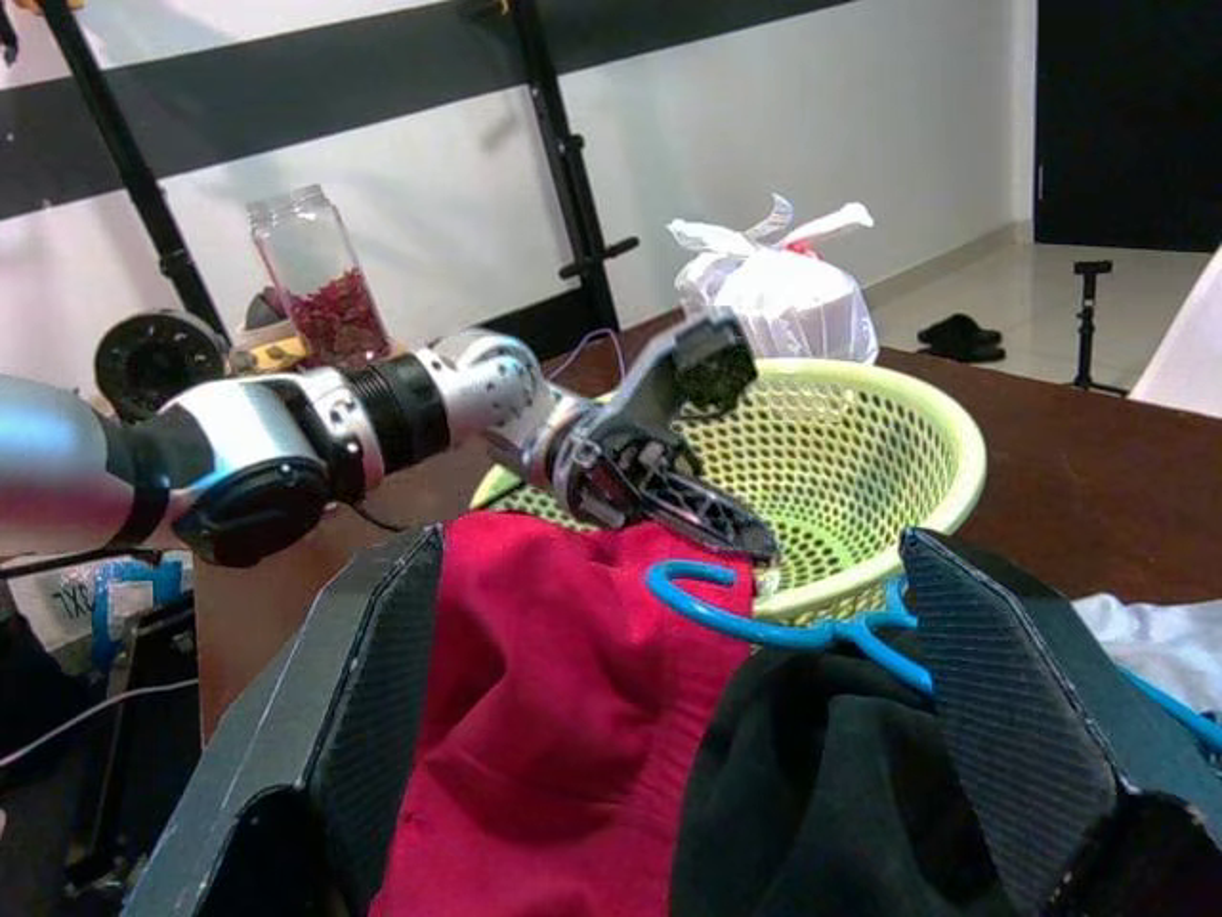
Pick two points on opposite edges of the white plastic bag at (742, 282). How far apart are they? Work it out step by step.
Physical size ≈ 17.1 cm
Opposite edges: (677, 285), (853, 277)
Size in pixels = √((853 - 677)² + (285 - 277)²) = 176 px
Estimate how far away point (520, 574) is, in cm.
31.7
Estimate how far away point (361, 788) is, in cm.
7.3
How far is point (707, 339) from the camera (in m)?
0.407
